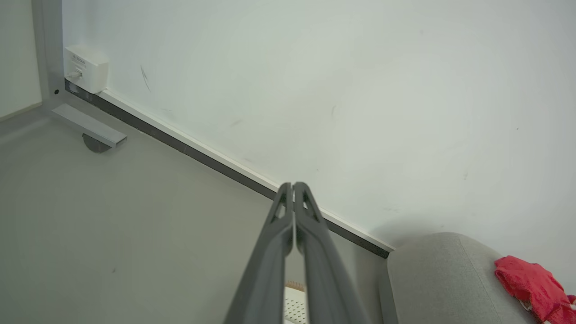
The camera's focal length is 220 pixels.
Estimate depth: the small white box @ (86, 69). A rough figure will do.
Around 21 in.

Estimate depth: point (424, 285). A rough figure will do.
Around 22 in.

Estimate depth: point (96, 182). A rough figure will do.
Around 20 in.

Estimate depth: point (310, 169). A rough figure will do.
Around 27 in.

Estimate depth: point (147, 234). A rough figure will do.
Around 19 in.

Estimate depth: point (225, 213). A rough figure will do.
Around 25 in.

